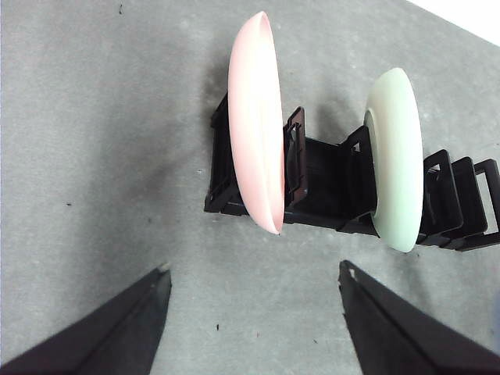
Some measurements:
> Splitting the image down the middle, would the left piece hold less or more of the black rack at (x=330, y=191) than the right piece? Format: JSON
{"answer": "less"}
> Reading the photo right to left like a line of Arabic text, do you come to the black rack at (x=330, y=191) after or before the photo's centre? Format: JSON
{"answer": "before"}
